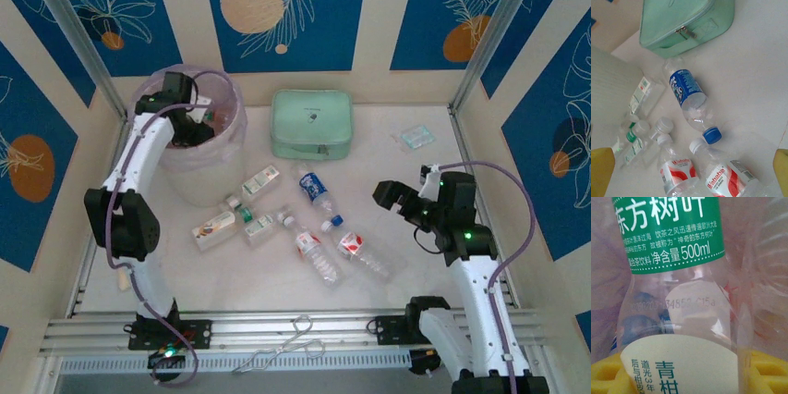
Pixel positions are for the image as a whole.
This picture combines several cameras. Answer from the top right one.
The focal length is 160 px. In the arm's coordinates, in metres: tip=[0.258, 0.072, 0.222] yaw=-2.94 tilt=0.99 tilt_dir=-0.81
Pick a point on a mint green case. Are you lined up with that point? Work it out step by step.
Mint green case: at (684, 21)
Going straight down, the gripper lands at: (778, 153)
Error right in the image ≈ -0.121 m
Error up in the image ≈ 0.265 m
Image right, in the arm's axes = (cos(yaw), sin(yaw)) = (cos(-2.94), sin(-2.94)) = (-0.980, -0.200)
Image up, in the arm's axes = (-sin(yaw), cos(yaw)) = (0.200, -0.980)
Move = error right × image right + error up × image up = -0.121 × (-0.980, -0.200) + 0.265 × (0.200, -0.980) = (0.172, -0.235) m
Goal = tip + move = (0.258, 0.072) + (0.172, -0.235) = (0.430, -0.163) m
Length of the move = √(0.172² + (-0.235)²) = 0.291 m
Lined up (within 0.02 m)? 0.291 ≥ 0.02, so no
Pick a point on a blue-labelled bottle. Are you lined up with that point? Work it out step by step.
Blue-labelled bottle: at (686, 87)
Going straight down, the gripper lands at: (778, 153)
Error right in the image ≈ -0.141 m
Error up in the image ≈ 0.128 m
Image right, in the arm's axes = (cos(yaw), sin(yaw)) = (cos(-2.94), sin(-2.94)) = (-0.980, -0.200)
Image up, in the arm's axes = (-sin(yaw), cos(yaw)) = (0.200, -0.980)
Move = error right × image right + error up × image up = -0.141 × (-0.980, -0.200) + 0.128 × (0.200, -0.980) = (0.164, -0.097) m
Goal = tip + move = (0.258, 0.072) + (0.164, -0.097) = (0.422, -0.025) m
Length of the move = √(0.164² + (-0.097)²) = 0.191 m
Lined up (within 0.02 m)? 0.191 ≥ 0.02, so no
